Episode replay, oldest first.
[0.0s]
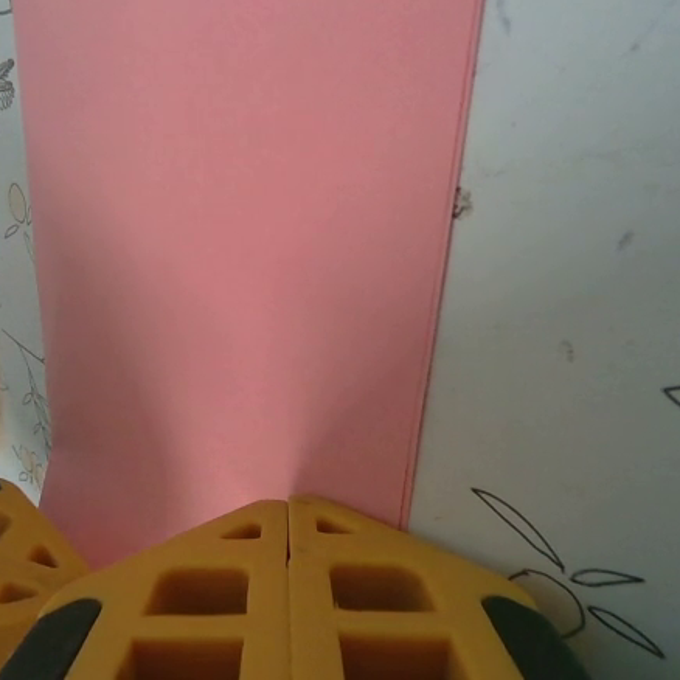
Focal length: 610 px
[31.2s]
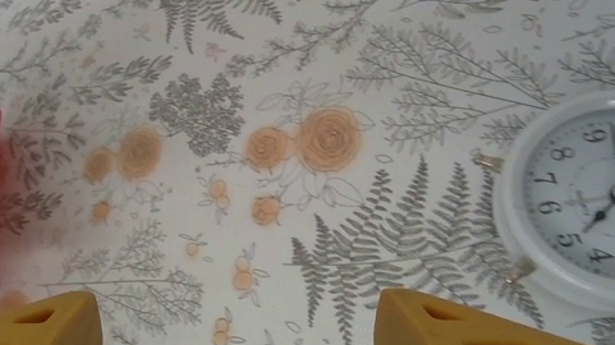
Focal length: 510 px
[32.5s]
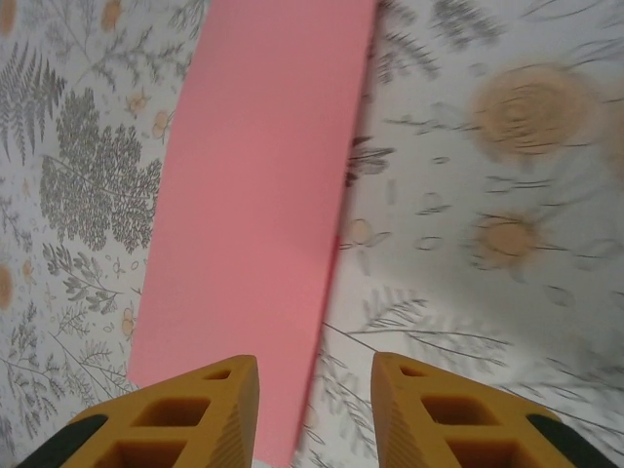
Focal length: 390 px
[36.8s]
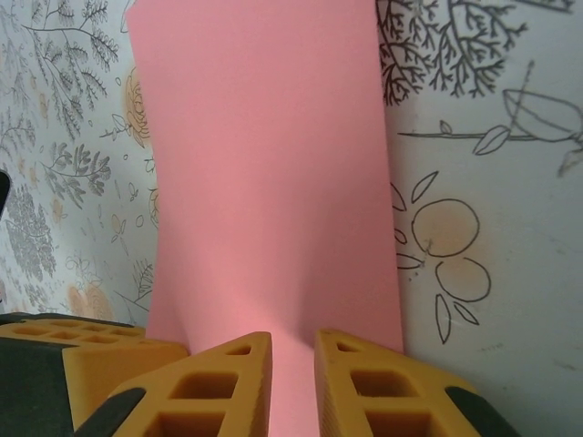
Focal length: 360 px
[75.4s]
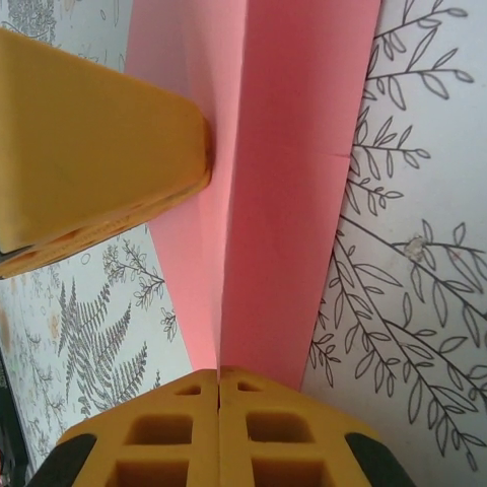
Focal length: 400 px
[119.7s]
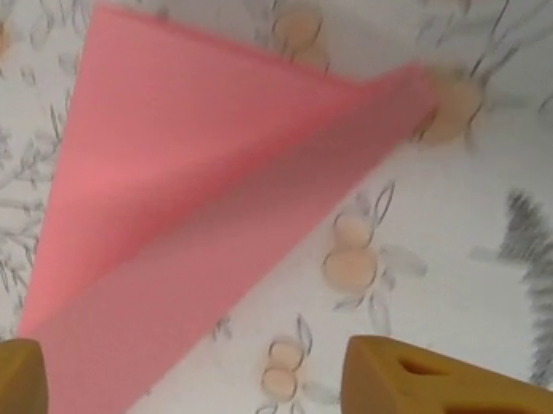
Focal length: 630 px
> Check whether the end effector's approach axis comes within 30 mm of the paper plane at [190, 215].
yes
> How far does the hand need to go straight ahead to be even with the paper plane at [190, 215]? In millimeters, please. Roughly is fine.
about 65 mm
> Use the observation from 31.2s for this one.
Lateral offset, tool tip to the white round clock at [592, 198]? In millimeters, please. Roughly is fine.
139 mm to the right
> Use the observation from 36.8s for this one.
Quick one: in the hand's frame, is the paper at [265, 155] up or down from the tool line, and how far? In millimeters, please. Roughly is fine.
45 mm up
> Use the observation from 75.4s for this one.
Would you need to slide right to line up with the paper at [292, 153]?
yes
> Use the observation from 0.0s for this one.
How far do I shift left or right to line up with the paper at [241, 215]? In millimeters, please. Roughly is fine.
7 mm to the left
